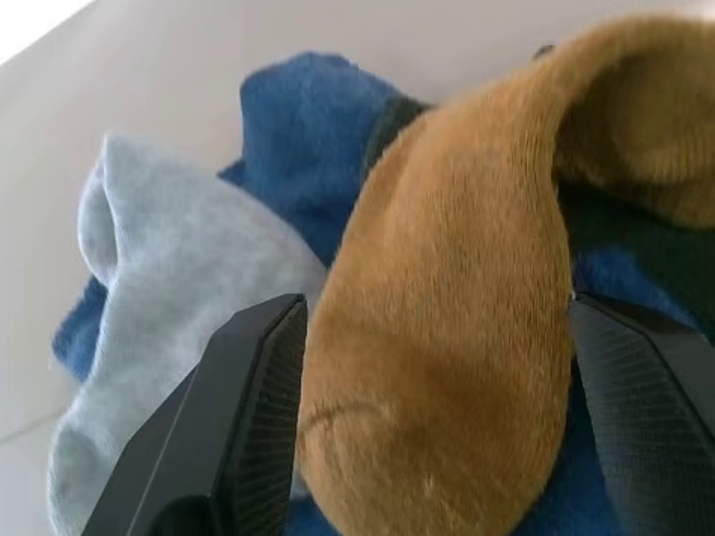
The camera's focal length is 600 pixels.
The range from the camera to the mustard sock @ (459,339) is 109 mm.
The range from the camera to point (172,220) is 177 mm.
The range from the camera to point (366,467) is 102 mm.
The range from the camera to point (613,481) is 89 mm.
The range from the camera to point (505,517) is 100 mm.
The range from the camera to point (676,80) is 103 mm.
